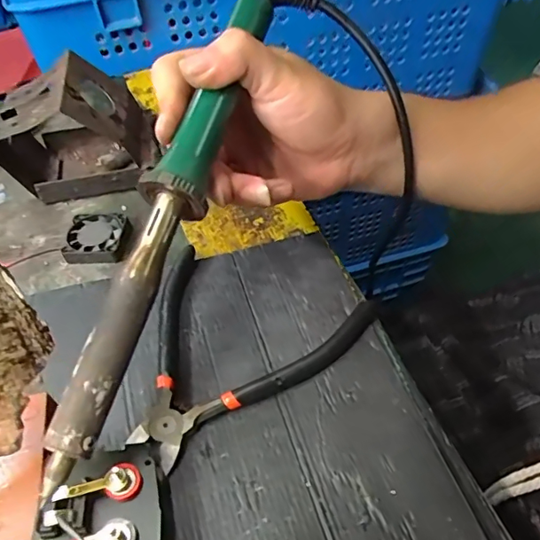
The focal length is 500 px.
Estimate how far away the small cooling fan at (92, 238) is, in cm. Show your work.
Edges: (65, 238), (129, 238)
Real size: about 4.5 cm
Size in pixels = 129 - 65 = 64 px
Distance from the camera = focal length * real size / size in pixels = 500 * 4.5 / 64 = 35.2 cm
